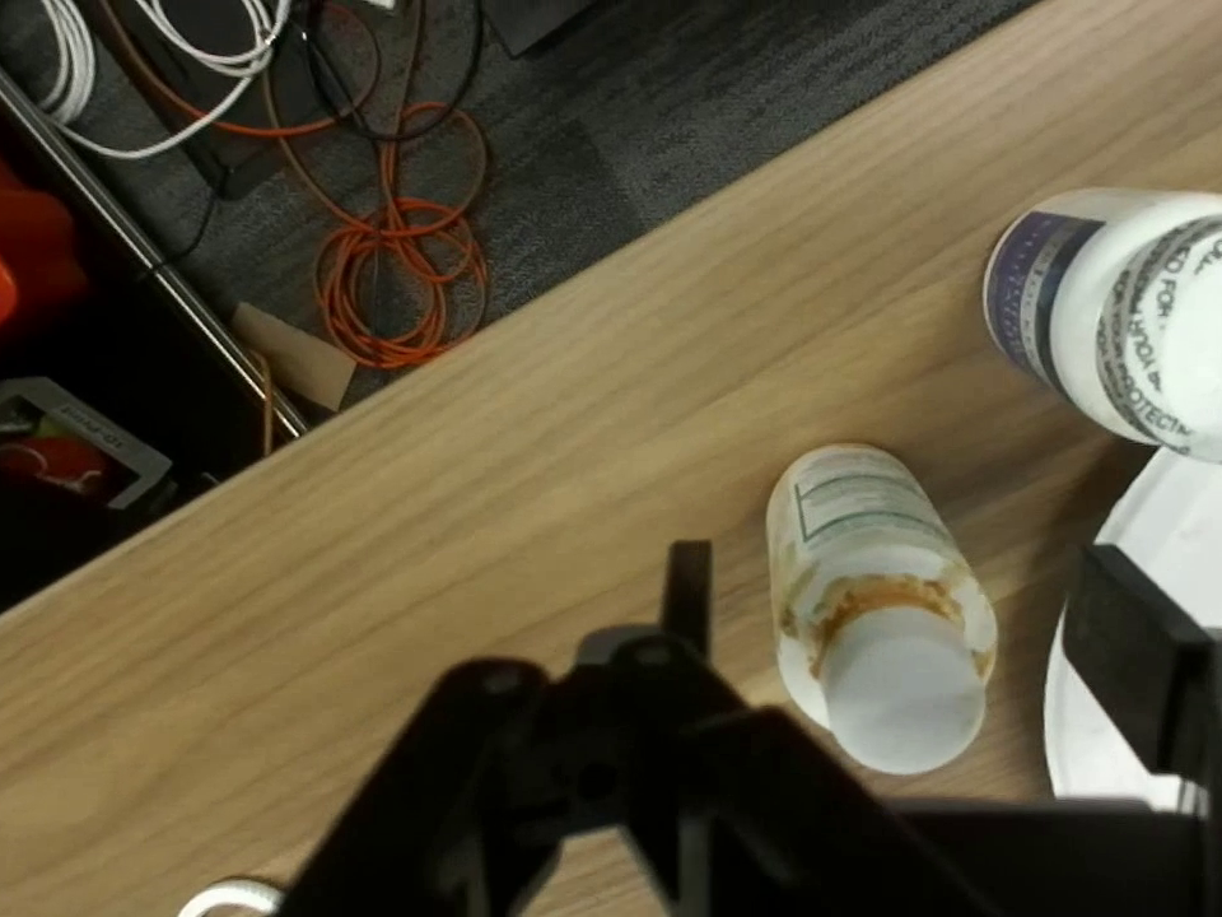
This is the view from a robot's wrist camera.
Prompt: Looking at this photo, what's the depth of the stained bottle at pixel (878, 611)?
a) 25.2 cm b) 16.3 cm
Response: b

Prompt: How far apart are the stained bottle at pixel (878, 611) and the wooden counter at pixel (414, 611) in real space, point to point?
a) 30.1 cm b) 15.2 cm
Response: b

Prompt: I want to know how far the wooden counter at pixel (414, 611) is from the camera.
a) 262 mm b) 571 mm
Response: a

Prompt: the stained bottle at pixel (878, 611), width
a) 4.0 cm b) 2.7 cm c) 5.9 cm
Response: a

